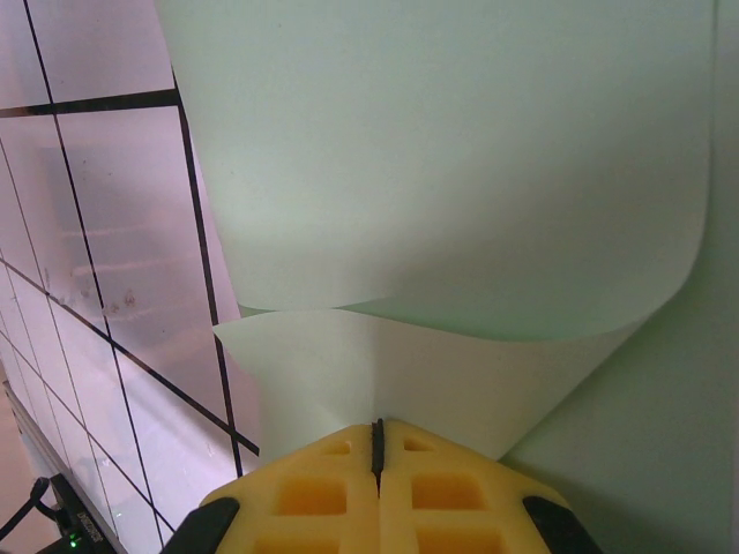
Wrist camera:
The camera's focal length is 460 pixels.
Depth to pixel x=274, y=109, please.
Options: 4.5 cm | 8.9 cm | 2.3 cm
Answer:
8.9 cm
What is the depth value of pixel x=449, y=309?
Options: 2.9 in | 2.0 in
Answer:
2.9 in
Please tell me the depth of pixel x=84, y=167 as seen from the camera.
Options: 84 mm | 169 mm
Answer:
169 mm
